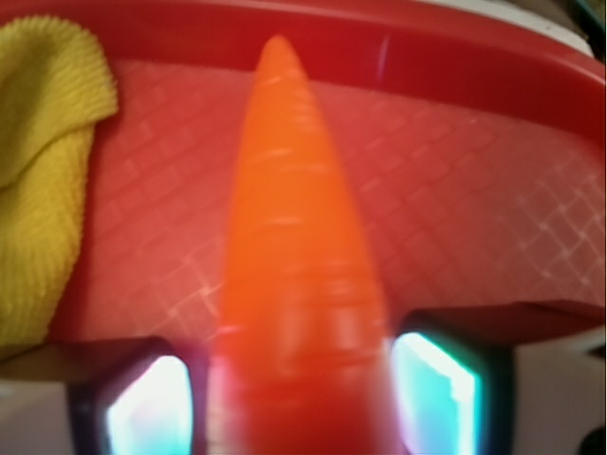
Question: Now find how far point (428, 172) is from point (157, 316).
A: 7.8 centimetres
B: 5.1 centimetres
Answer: A

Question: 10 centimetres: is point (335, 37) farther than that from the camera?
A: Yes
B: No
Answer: B

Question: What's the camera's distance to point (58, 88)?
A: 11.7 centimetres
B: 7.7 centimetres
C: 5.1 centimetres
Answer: B

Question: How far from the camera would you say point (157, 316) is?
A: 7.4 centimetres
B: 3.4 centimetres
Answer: A

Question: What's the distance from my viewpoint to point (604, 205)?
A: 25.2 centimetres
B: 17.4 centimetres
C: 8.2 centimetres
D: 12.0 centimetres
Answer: C

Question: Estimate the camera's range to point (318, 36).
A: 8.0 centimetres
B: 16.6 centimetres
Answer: A

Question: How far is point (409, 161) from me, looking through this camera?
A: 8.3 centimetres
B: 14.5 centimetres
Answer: A

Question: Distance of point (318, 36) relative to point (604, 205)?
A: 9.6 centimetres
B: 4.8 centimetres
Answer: A

